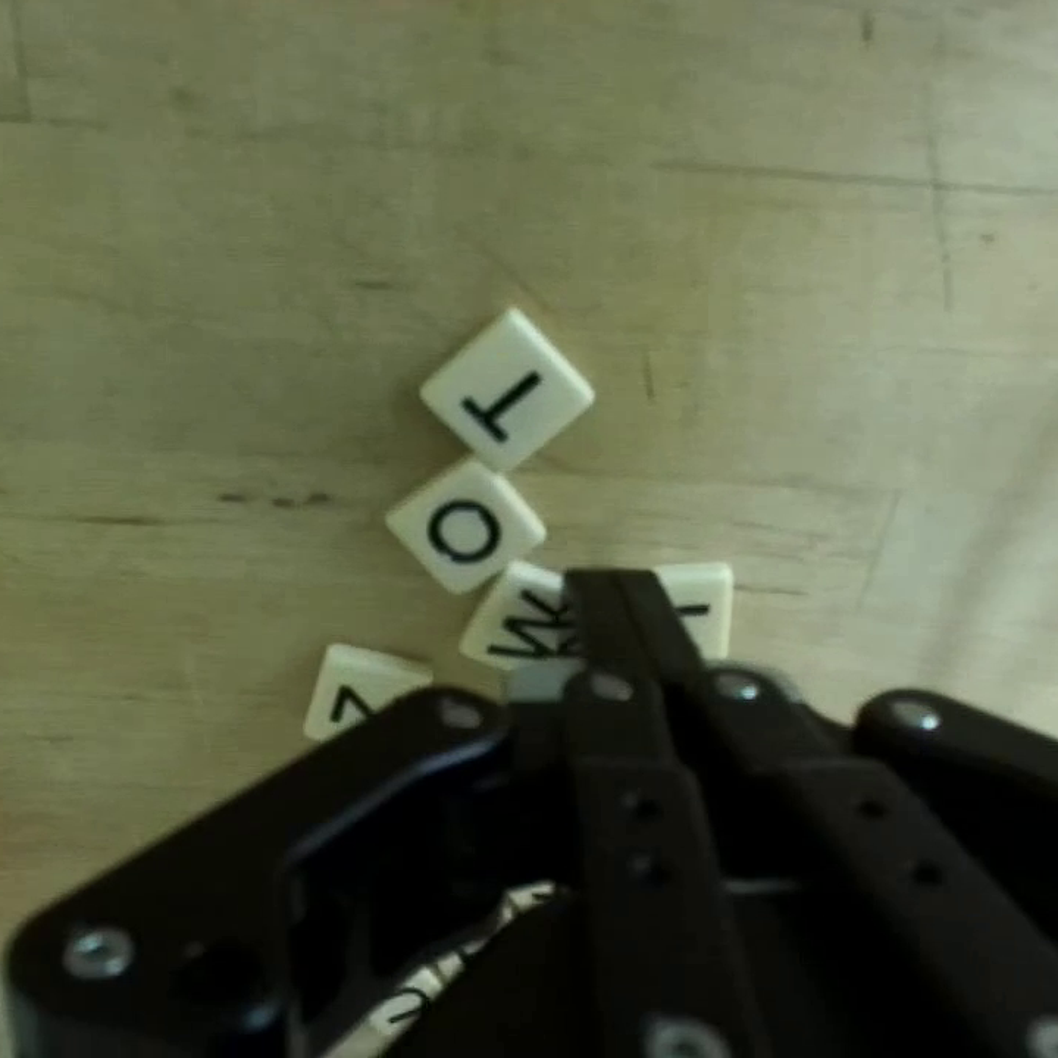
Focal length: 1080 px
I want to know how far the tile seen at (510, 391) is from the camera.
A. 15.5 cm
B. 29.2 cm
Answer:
A
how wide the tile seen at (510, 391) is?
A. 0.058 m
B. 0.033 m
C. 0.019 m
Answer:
C
